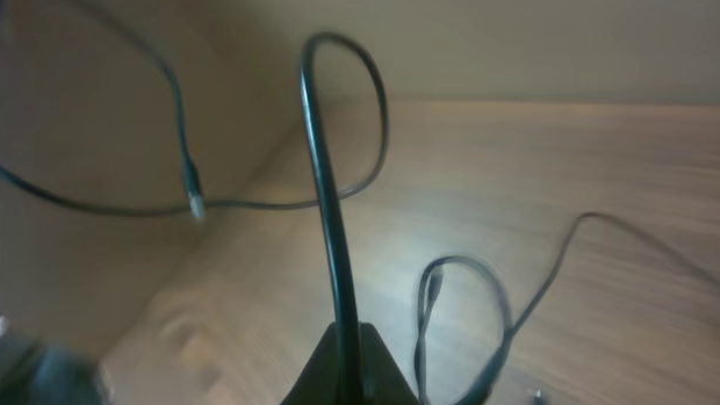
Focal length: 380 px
Operator: From the camera, how far is point column 297, row 211?
Robot: roughly 28.6 inches
Operator: Checking: how far is point column 79, row 359 from my camera right now?
Robot: roughly 28.8 inches
Operator: How far is point column 702, row 341 from where the picture was taken?
Robot: roughly 13.0 inches
Operator: How long would a straight line from point column 415, row 27 to point column 143, row 182 be?
Robot: roughly 23.5 inches
Operator: what depth is point column 232, row 176 at
Robot: roughly 34.3 inches
Operator: How much distance lies between point column 79, row 359 and point column 232, row 176, point to point?
Robot: roughly 18.8 inches
Operator: How much further away from here is point column 143, row 182 than point column 415, row 27?
Robot: roughly 4.6 inches
